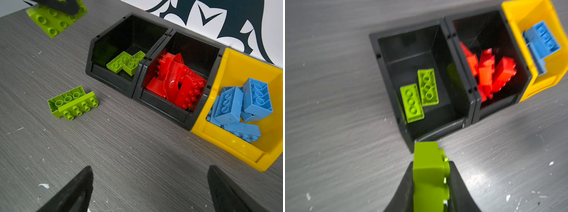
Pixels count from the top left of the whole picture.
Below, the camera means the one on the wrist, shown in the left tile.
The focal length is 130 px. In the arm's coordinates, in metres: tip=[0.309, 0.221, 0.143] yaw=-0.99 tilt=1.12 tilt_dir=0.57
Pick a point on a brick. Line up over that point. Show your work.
Brick: at (56, 20)
Spot straight below the gripper: (151, 188)
Offset right in the picture ≈ -0.121 m
Offset up in the picture ≈ 0.144 m
Picture right, in the arm's axes = (cos(yaw), sin(yaw)) = (cos(-0.99), sin(-0.99)) = (0.549, -0.836)
Picture up, in the arm's axes = (-sin(yaw), cos(yaw)) = (0.836, 0.549)
Move = offset right × picture right + offset up × picture up = -0.121 × (0.549, -0.836) + 0.144 × (0.836, 0.549) = (0.054, 0.180) m
Target = tip + move = (0.309, 0.221) + (0.054, 0.180) = (0.363, 0.401) m
Distance to move = √(0.054² + 0.180²) = 0.188 m
Already lined up (within 0.02 m)? 0.188 ≥ 0.02, so no
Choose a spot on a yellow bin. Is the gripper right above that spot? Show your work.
Yellow bin: at (234, 143)
Spot straight below the gripper: (151, 188)
Offset right in the picture ≈ 0.126 m
Offset up in the picture ≈ 0.052 m
Picture right, in the arm's axes = (cos(yaw), sin(yaw)) = (cos(-0.99), sin(-0.99)) = (0.549, -0.836)
Picture up, in the arm's axes = (-sin(yaw), cos(yaw)) = (0.836, 0.549)
Move = offset right × picture right + offset up × picture up = 0.126 × (0.549, -0.836) + 0.052 × (0.836, 0.549) = (0.113, -0.077) m
Target = tip + move = (0.309, 0.221) + (0.113, -0.077) = (0.422, 0.144) m
Distance to move = √(0.113² + (-0.077)²) = 0.137 m
Lined up (within 0.02 m)? 0.137 ≥ 0.02, so no
